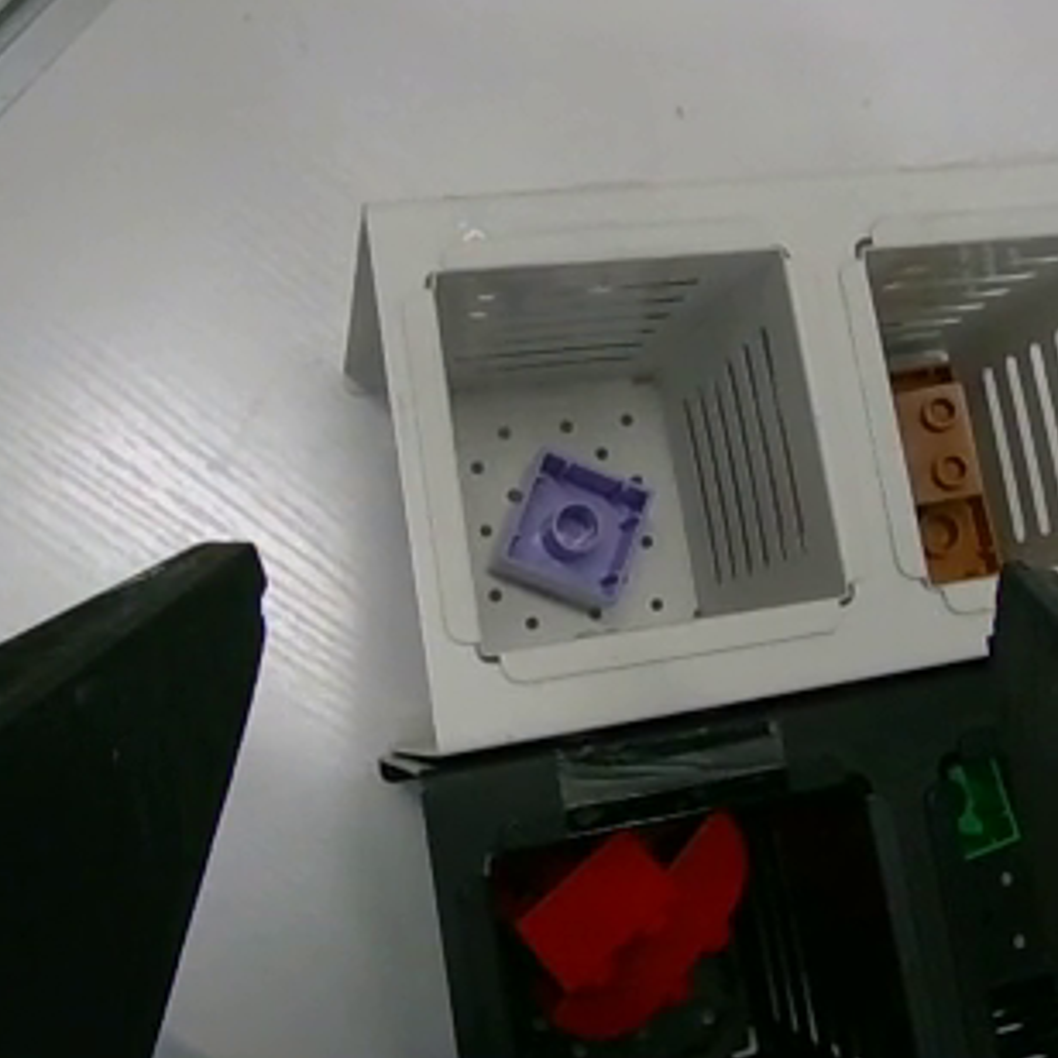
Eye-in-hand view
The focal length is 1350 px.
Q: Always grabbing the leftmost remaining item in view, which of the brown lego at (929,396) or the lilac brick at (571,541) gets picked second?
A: the brown lego
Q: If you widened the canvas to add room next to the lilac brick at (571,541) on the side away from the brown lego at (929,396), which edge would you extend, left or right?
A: left
